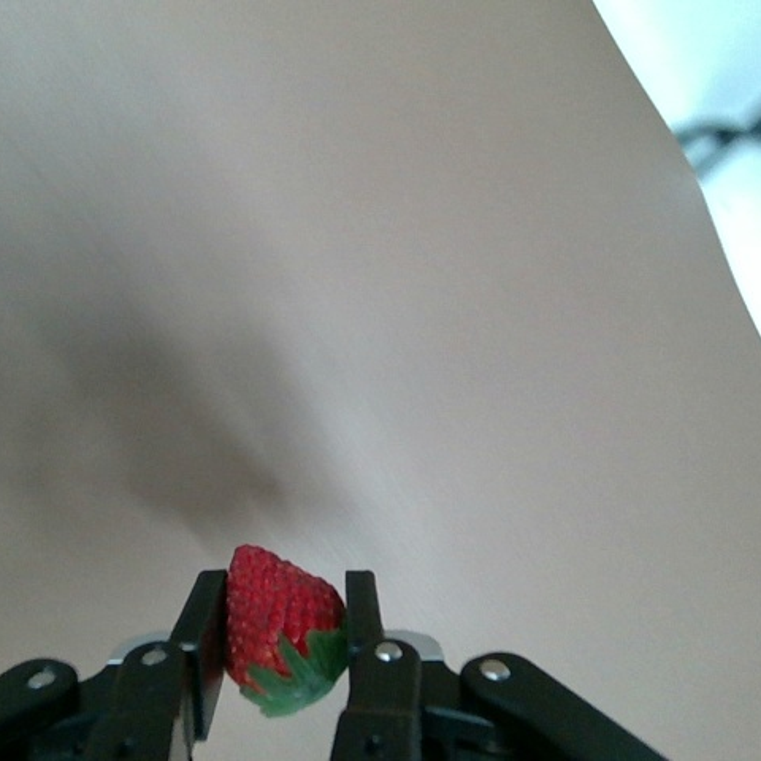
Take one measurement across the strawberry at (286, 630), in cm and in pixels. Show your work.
Real size ≈ 3.3 cm
Edges: (286, 562), (286, 714)
Size in pixels = 714 - 562 = 152 px
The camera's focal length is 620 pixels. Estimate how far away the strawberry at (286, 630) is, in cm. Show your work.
Distance = focal length * real size / size in pixels = 620 * 3.3 / 152 = 13.5 cm
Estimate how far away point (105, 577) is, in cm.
20.8
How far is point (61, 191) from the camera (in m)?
0.21
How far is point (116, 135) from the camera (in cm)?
21.0
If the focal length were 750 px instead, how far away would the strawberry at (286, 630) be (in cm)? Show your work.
Distance = focal length * real size / size in pixels = 750 * 3.3 / 152 = 16.3 cm
